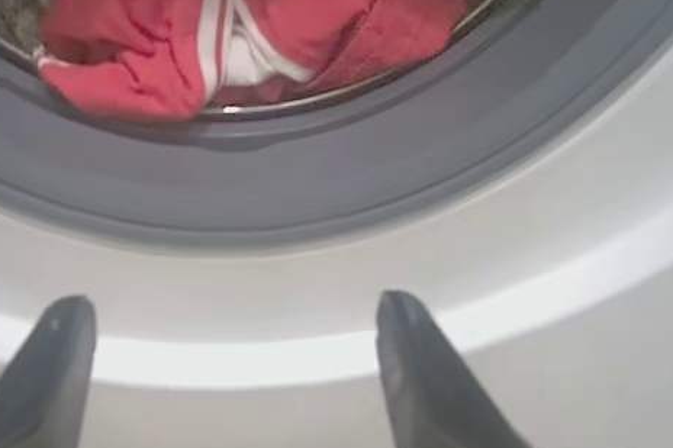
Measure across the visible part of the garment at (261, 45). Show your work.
Physical size ≈ 16.2 cm
Edges: (53, 2), (382, 71)
Apparent size = √((382 - 53)² + (71 - 2)²) = 336 px
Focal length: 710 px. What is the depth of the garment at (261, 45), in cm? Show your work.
Depth = focal length × physical size / apparent size = 710 × 16.2 / 336 = 34.2 cm
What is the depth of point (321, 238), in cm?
32.2
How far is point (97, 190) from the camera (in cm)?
30.4
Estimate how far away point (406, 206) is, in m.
0.308
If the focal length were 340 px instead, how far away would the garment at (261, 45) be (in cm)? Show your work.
Depth = focal length × physical size / apparent size = 340 × 16.2 / 336 = 16.4 cm
